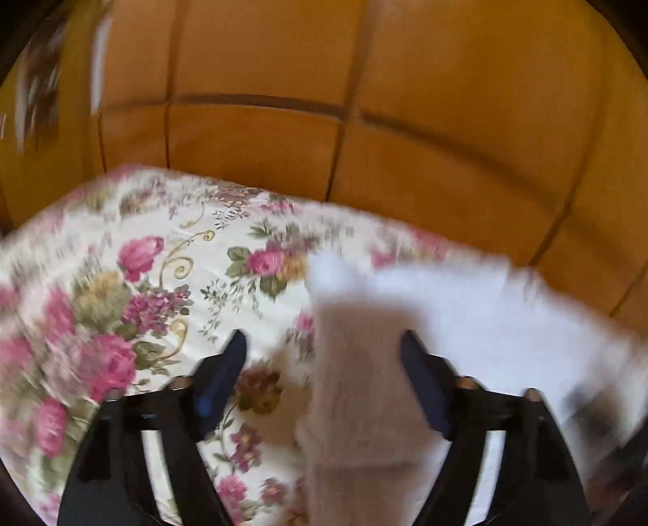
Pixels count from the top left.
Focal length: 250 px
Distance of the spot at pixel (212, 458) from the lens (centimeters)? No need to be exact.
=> around 11 centimeters
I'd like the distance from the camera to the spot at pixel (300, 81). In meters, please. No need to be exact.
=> around 0.29 meters
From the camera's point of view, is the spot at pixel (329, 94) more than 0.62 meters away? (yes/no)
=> no
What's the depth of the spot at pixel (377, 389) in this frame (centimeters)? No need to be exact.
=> around 15 centimeters
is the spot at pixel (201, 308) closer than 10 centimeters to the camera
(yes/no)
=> no
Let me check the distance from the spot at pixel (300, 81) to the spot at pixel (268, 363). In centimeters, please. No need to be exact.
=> around 37 centimeters
